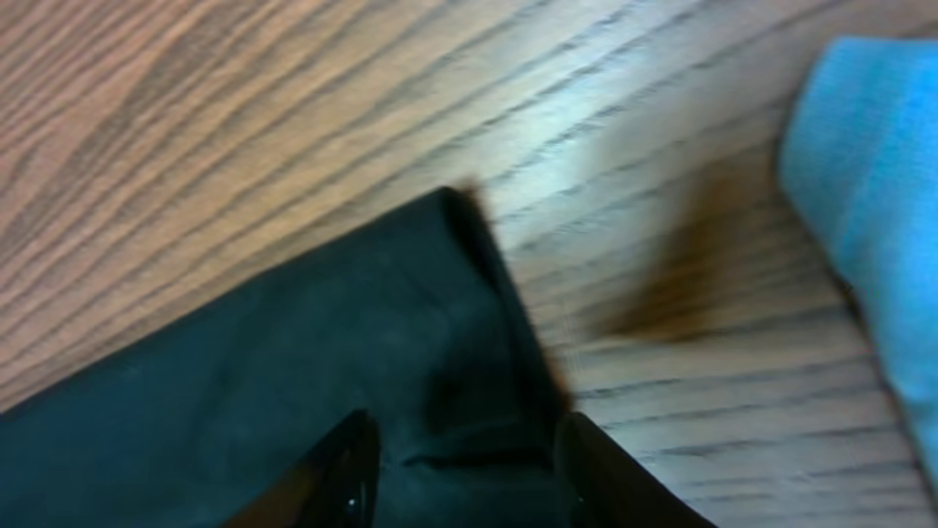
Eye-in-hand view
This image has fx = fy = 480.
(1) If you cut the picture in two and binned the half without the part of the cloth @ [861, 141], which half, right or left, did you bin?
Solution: left
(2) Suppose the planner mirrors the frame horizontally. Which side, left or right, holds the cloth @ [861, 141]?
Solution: left
